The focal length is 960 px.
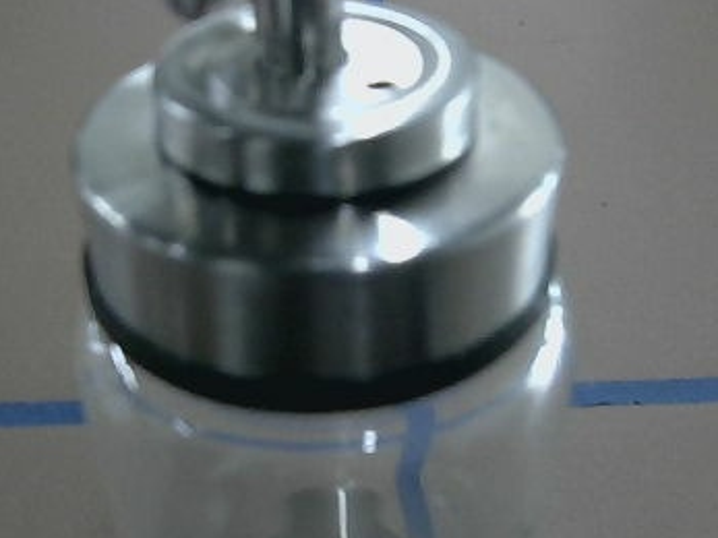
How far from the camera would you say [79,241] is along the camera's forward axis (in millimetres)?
360

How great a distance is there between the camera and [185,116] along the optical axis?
0.462 ft

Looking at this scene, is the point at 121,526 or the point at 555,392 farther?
the point at 555,392

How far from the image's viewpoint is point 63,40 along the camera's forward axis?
1.624 ft

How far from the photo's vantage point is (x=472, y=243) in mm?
154

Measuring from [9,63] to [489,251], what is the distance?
385mm

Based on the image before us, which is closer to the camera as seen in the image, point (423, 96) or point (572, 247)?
point (423, 96)

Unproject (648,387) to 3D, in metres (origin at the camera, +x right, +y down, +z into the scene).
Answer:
(0.090, 0.037, 0.300)

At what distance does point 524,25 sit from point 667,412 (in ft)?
0.890

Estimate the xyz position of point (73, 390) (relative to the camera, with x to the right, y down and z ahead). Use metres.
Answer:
(-0.090, 0.038, 0.299)

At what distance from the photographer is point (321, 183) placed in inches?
5.44

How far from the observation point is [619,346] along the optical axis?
0.315 meters

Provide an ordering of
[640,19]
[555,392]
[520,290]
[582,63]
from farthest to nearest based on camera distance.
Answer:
[640,19]
[582,63]
[555,392]
[520,290]

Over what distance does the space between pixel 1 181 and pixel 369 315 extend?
29.5cm

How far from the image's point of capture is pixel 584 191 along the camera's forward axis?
384mm

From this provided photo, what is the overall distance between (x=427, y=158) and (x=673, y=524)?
161 mm

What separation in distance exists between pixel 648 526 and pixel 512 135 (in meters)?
0.124

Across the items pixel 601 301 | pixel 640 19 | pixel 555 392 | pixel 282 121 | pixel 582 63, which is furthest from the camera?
pixel 640 19

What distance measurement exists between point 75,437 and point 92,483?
0.75 inches

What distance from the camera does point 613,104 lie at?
0.439 m

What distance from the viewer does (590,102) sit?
44.1 centimetres

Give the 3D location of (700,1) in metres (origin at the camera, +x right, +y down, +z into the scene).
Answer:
(0.184, -0.144, 0.524)
